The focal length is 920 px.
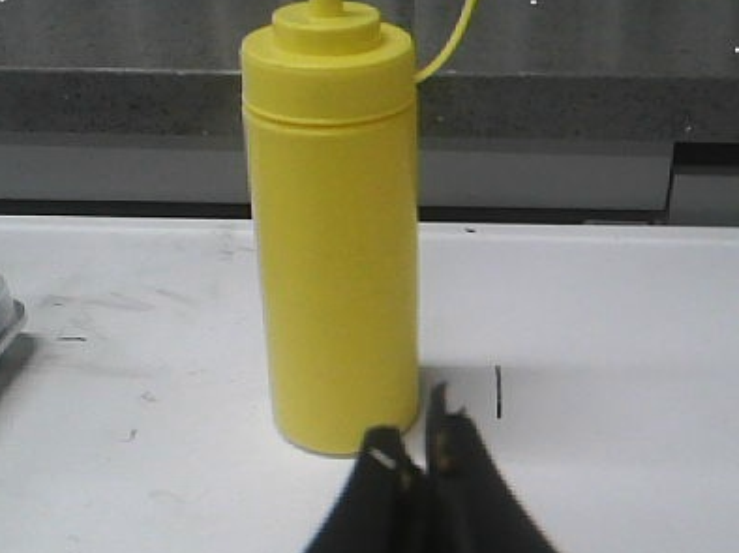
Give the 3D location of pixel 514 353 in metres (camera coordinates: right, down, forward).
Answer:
(0.069, 0.036, 0.437)

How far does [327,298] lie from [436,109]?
20.7 cm

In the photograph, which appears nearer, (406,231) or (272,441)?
(406,231)

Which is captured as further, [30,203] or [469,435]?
[30,203]

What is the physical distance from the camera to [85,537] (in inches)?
13.61

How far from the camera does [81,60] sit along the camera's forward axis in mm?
540

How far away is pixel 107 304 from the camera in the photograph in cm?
48.7

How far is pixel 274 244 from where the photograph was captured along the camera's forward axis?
33.6 cm

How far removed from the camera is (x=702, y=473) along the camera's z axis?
1.183 feet

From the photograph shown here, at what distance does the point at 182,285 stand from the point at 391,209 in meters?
0.205

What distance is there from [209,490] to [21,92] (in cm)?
28.7

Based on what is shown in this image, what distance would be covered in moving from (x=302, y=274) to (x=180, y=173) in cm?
25.3

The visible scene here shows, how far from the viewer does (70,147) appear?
55.9 centimetres

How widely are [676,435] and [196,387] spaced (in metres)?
0.209

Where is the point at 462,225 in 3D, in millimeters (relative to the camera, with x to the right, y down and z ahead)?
(56, -30, 549)

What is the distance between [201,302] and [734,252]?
29.4 cm

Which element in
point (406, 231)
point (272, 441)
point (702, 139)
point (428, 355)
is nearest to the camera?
point (406, 231)

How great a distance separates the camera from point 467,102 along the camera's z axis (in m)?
0.508

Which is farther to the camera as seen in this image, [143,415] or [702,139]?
[702,139]

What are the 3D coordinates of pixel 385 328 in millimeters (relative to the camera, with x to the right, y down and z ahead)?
(6, 20, 353)

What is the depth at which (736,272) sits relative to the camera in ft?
1.611

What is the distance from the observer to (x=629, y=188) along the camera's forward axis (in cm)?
54.0

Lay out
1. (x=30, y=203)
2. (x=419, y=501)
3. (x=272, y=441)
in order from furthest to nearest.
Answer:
1. (x=30, y=203)
2. (x=272, y=441)
3. (x=419, y=501)
